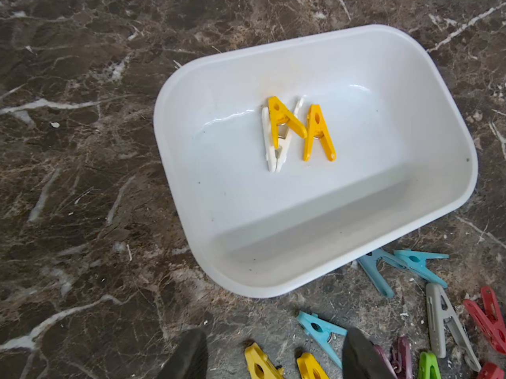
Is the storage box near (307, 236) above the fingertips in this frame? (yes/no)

yes

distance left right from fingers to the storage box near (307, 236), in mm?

right 31 mm

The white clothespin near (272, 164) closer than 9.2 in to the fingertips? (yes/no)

yes

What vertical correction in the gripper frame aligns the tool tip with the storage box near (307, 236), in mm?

down 53 mm

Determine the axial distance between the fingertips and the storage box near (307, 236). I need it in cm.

13.6 cm

